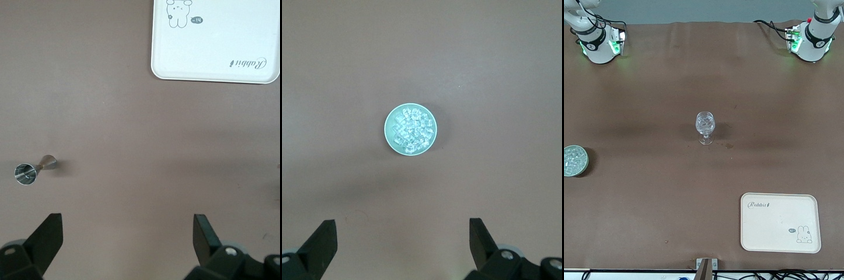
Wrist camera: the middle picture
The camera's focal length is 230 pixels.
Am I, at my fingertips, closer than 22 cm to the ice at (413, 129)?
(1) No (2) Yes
(1) No

